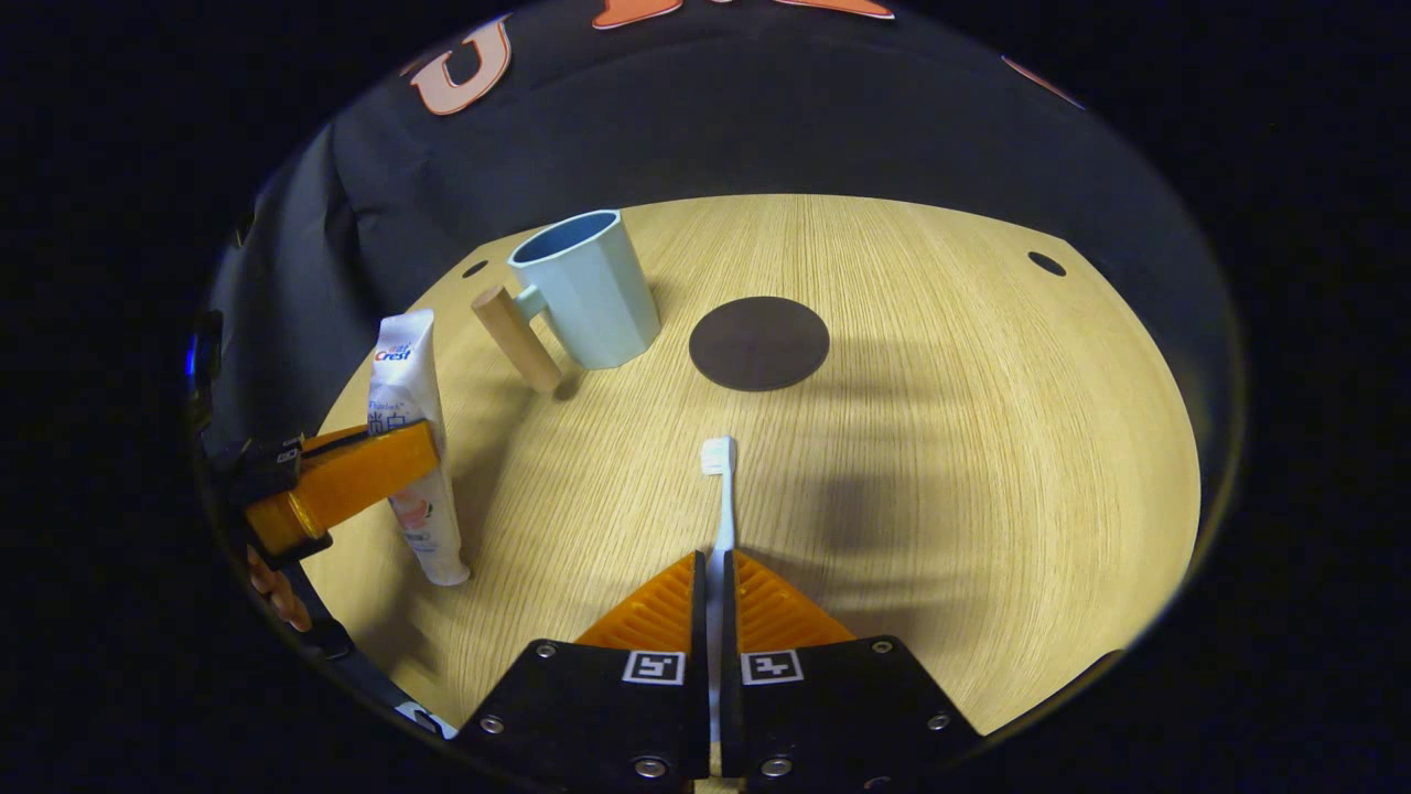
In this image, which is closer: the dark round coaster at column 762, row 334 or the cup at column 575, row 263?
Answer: The cup.
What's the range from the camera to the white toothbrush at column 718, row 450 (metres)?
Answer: 0.167 m.
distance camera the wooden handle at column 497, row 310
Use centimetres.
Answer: 14.0 cm.
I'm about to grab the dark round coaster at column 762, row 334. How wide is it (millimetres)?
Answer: 86 mm.
